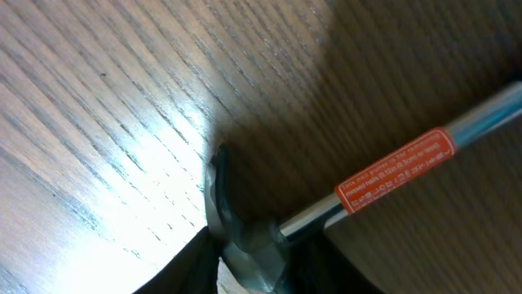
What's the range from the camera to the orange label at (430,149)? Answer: About 0.077 m.
